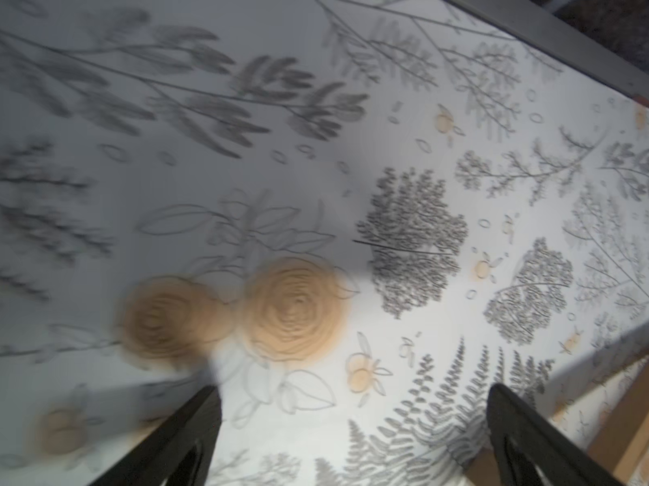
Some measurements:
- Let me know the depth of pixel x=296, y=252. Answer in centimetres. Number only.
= 10.7
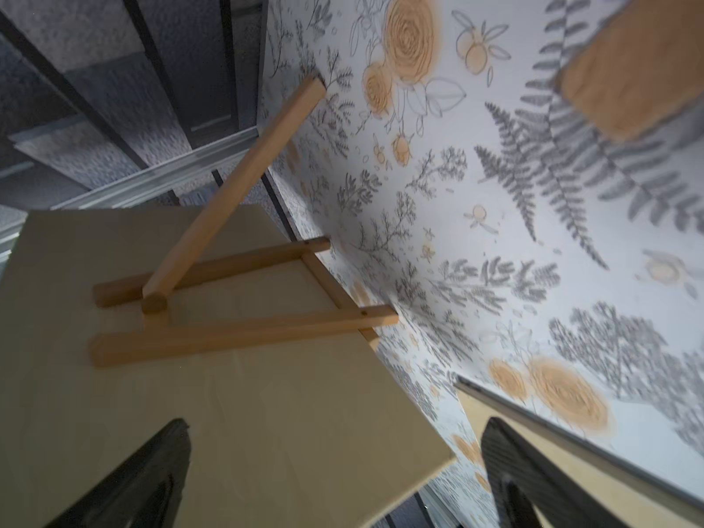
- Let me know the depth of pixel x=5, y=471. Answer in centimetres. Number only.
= 16.4
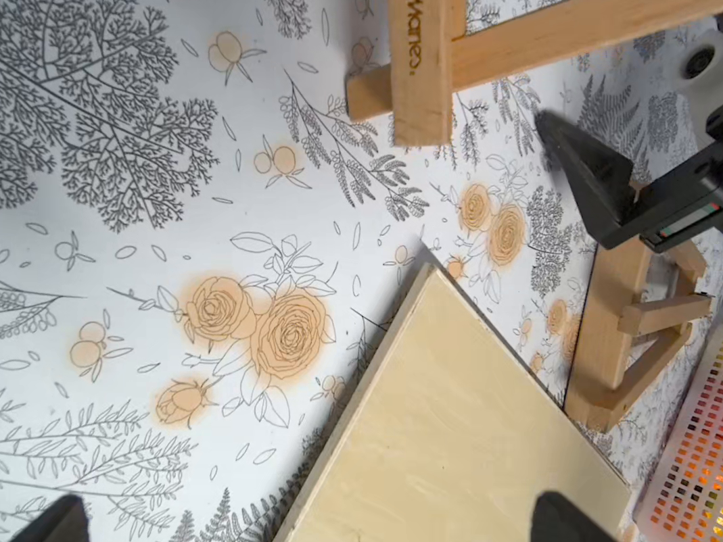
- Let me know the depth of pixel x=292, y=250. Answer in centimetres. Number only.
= 20.9
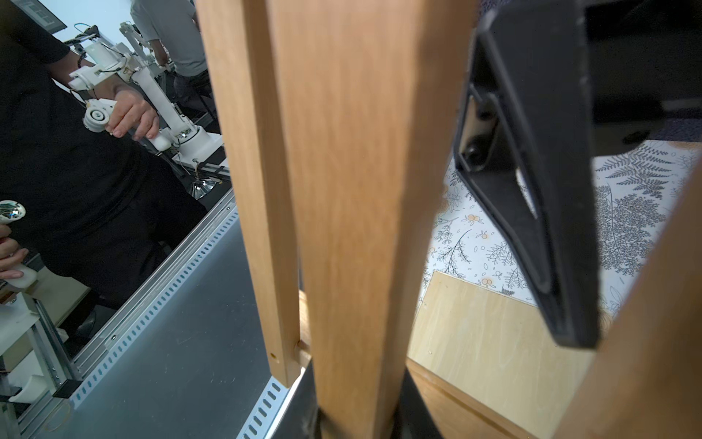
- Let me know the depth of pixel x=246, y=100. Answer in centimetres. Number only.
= 6.6
